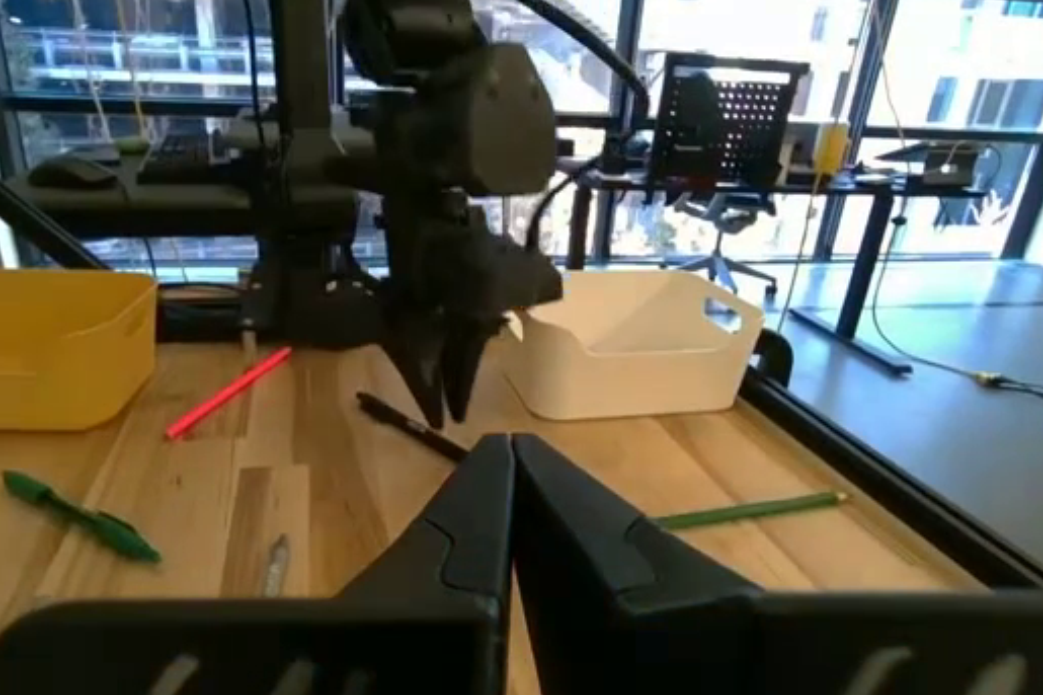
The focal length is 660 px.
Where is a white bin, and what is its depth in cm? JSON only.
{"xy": [640, 373], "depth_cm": 49.8}
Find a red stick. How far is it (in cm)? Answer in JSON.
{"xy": [276, 357], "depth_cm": 57.6}
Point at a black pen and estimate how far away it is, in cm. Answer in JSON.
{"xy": [381, 410], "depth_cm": 49.8}
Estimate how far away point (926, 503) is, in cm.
40.3
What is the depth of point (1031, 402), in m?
2.446
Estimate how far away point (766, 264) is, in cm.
362.4
